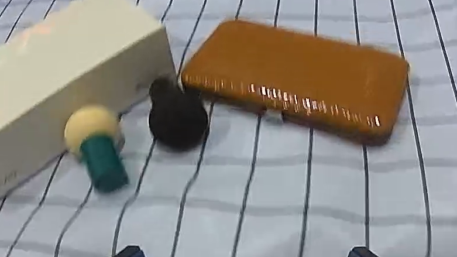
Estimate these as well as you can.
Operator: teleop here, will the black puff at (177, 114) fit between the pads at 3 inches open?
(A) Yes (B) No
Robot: A
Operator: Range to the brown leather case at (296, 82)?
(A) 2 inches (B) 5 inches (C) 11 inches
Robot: C
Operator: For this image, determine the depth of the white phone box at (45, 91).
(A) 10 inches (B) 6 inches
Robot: A
